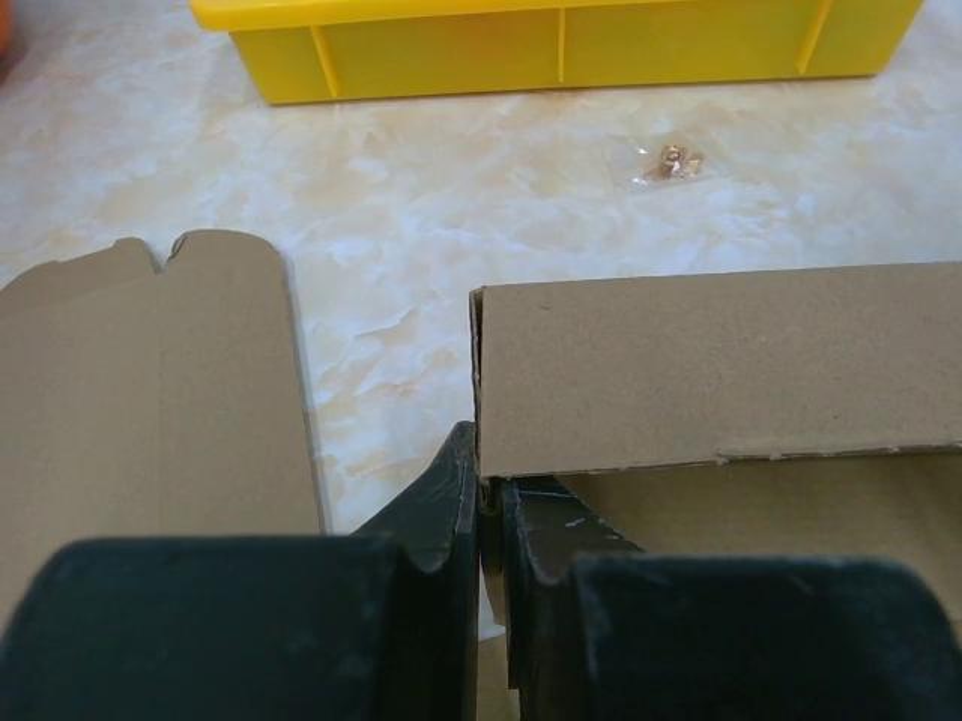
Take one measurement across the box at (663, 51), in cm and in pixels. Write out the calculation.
Real size ≈ 33.5 cm
Opposite edges: (239, 51), (892, 51)
Apparent size = 892 - 239 = 653 px
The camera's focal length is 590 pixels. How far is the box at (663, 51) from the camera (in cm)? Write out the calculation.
Depth = focal length · real size / apparent size = 590 · 33.5 / 653 = 30.3 cm
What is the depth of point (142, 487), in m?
0.20
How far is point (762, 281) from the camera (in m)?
0.12
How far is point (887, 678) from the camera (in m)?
0.03
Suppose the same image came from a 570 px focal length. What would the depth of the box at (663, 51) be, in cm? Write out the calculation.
Depth = focal length · real size / apparent size = 570 · 33.5 / 653 = 29.2 cm
